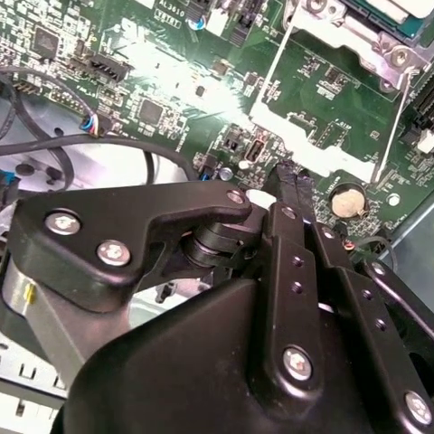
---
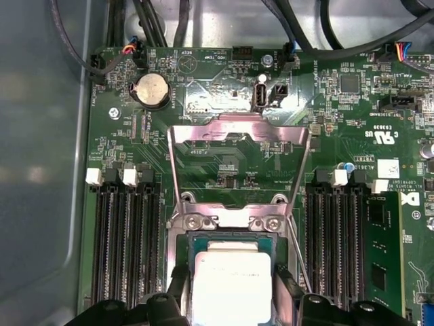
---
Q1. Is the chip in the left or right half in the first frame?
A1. left

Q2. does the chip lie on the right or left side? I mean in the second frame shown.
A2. right

